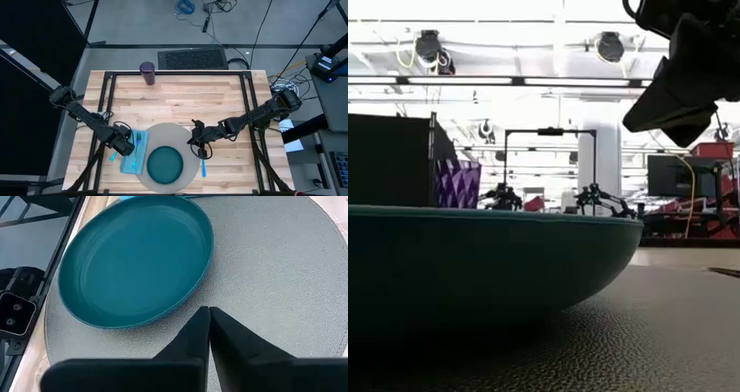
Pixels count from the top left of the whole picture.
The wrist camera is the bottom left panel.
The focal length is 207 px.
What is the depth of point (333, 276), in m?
0.210
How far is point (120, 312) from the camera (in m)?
0.235
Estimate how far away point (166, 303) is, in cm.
22.8
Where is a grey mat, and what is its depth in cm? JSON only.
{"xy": [289, 284], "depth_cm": 21.7}
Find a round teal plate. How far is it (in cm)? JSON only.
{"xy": [136, 258], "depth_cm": 27.3}
